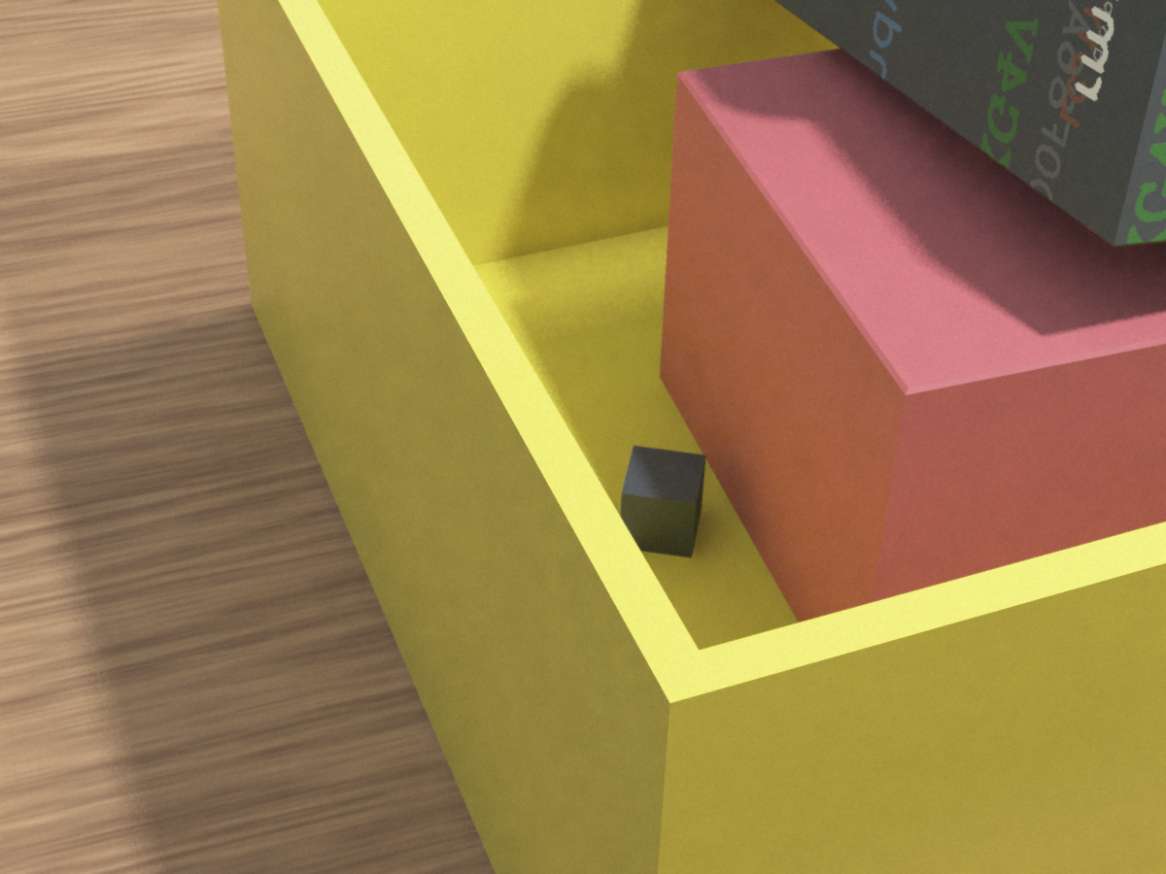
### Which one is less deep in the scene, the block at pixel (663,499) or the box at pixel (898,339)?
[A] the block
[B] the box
B

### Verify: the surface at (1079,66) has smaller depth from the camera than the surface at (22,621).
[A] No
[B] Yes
B

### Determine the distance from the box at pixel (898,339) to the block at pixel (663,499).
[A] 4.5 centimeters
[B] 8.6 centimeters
B

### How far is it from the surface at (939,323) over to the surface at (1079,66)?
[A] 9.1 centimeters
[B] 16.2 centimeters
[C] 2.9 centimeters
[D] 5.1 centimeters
D

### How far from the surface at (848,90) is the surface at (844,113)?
0.9 centimeters

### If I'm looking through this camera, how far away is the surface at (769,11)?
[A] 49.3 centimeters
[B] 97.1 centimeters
A

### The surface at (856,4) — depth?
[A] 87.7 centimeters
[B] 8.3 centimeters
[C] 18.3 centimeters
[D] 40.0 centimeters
D

